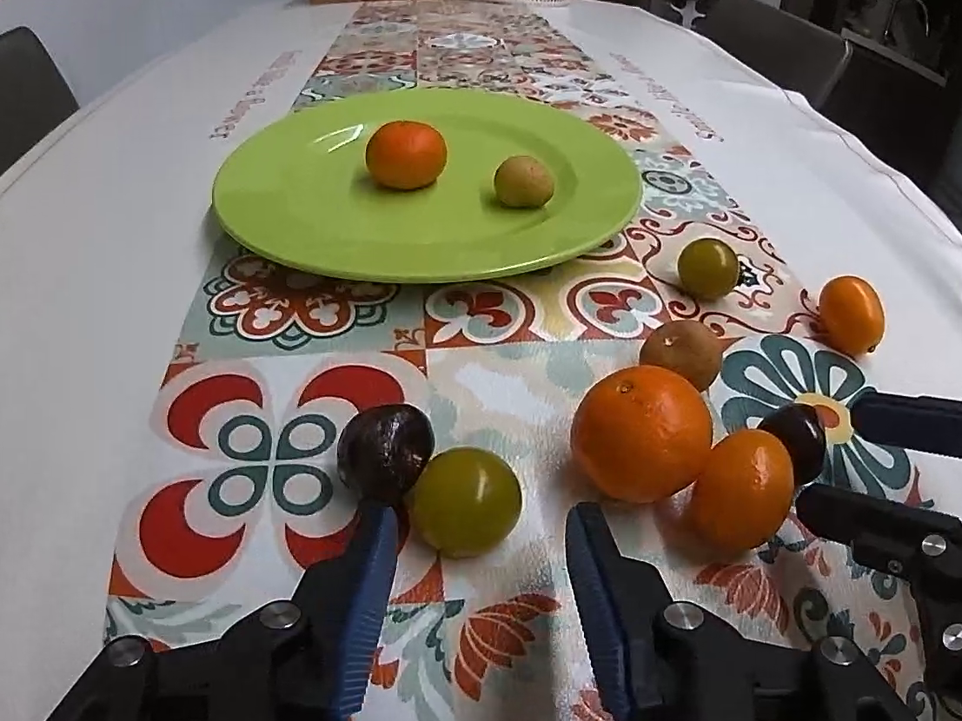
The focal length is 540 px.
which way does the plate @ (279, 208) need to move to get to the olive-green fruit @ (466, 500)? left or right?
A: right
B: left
A
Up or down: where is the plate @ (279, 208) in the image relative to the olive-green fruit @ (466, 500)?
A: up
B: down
A
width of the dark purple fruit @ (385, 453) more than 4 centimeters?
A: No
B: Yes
A
